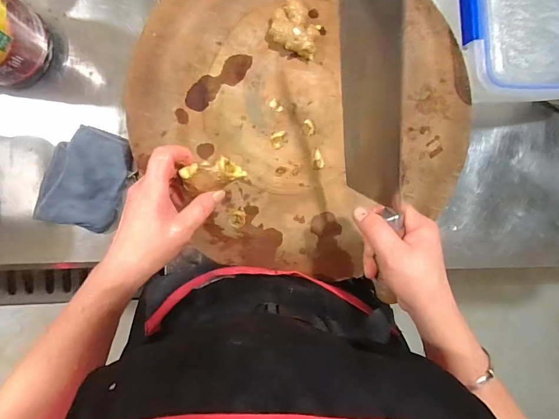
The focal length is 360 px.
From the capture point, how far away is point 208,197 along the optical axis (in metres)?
0.357

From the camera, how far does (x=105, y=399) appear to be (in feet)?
0.698

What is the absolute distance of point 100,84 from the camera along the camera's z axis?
512 mm

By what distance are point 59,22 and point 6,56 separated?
0.107 metres

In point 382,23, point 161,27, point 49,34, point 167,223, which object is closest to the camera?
point 382,23

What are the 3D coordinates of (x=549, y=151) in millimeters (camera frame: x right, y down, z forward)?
(428, -93, 560)

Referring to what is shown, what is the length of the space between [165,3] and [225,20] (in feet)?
0.242

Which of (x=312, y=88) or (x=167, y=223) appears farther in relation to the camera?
(x=312, y=88)

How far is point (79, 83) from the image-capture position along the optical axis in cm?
50.7

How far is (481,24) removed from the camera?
0.411 m

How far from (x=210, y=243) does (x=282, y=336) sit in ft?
0.694

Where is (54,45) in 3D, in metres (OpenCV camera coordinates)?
(-0.314, -0.230, 0.493)

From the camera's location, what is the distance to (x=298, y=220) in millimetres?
455

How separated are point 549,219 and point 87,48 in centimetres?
74.8

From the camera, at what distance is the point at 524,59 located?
41.3cm

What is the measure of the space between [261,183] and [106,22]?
0.321 metres

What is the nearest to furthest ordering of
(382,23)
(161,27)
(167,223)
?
(382,23), (167,223), (161,27)

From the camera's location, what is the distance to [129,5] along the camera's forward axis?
49.1 centimetres

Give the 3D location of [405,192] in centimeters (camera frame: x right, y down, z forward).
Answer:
(16.3, -2.3, 46.2)

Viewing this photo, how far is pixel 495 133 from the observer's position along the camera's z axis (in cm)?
54.4

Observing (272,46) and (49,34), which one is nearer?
(272,46)

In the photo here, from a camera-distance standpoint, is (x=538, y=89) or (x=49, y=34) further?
(x=49, y=34)

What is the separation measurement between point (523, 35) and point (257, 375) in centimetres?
46.8
